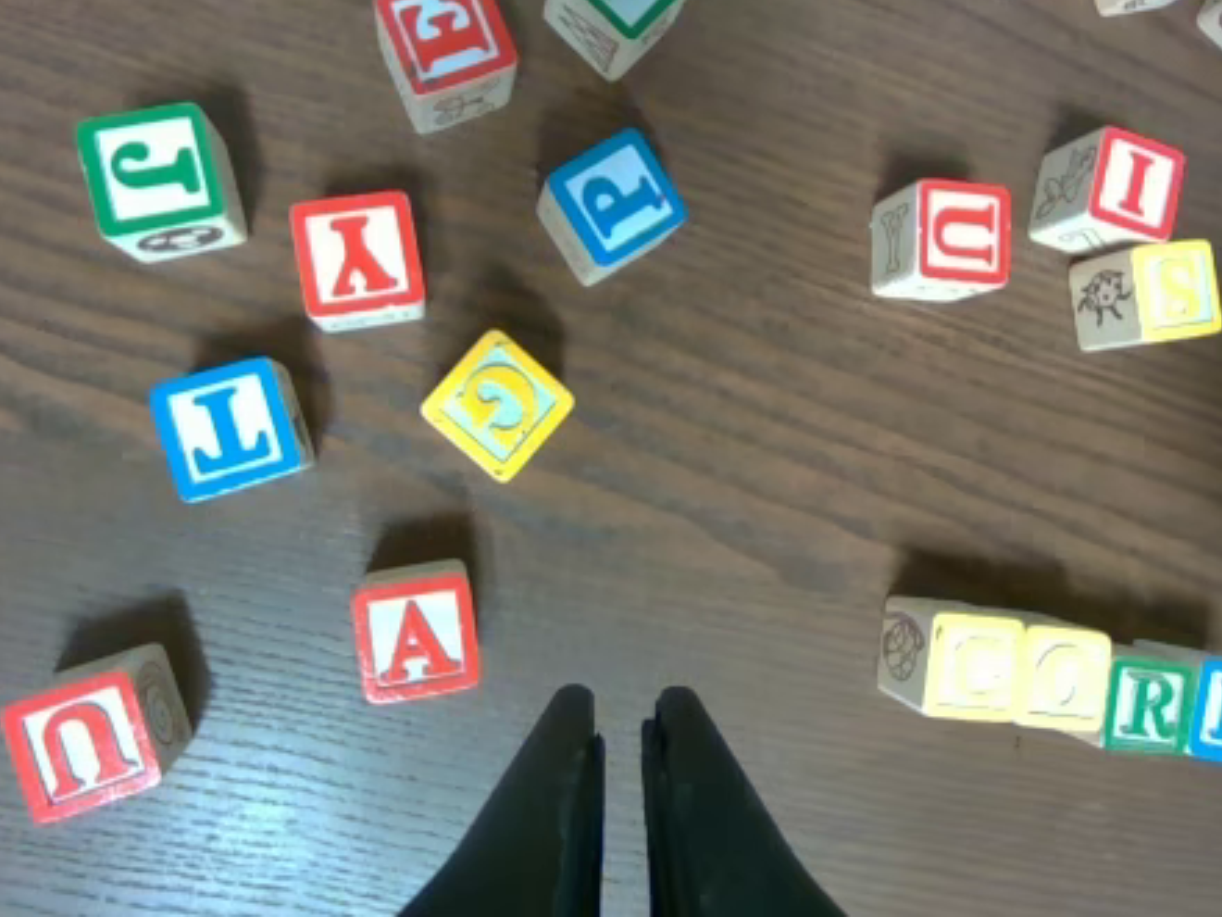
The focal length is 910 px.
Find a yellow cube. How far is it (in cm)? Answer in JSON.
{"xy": [495, 407], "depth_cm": 23.7}
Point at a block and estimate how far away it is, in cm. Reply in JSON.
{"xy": [170, 212], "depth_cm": 22.3}
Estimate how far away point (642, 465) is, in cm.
27.6
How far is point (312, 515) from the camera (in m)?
0.257
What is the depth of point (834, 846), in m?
0.285
